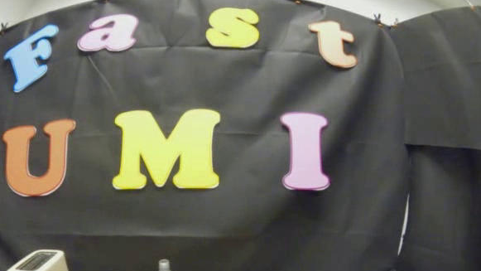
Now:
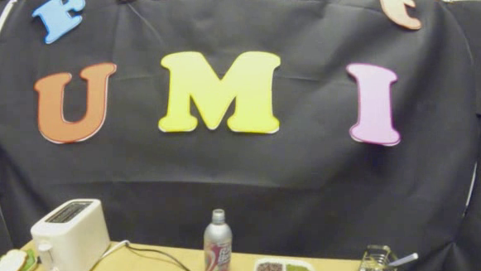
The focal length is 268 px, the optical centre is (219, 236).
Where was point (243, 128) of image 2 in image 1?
[187, 185]
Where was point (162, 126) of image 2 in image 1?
[116, 184]
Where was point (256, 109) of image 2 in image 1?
[198, 166]
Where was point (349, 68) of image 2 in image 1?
[283, 118]
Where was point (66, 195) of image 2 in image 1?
[32, 246]
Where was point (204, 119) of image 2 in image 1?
[152, 177]
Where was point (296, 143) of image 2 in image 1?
[235, 195]
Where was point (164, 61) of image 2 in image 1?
[117, 120]
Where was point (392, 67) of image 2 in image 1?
[323, 112]
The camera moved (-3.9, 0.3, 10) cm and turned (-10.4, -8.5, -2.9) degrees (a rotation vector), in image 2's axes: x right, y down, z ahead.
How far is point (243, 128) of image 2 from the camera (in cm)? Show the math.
Match in image 1: (187, 185)
Lens distortion: too large to triangulate
Depth ≈ 70.6 cm
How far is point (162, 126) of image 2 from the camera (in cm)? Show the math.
Match in image 1: (116, 184)
Lens distortion: too large to triangulate
Depth ≈ 72.0 cm
